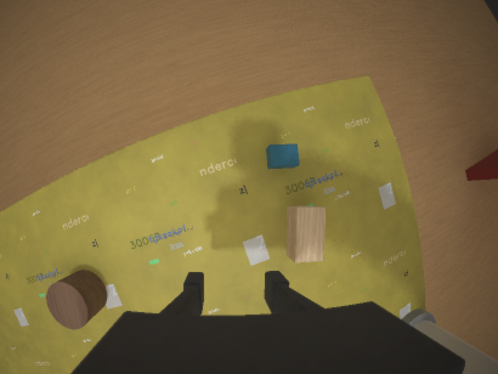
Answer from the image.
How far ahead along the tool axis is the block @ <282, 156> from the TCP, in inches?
3 in
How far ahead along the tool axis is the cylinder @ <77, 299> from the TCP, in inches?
2 in
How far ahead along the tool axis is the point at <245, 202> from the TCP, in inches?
4 in
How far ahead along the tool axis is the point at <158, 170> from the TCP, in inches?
4 in
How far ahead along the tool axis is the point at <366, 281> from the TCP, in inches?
4 in
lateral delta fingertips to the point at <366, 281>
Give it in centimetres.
17 cm to the right
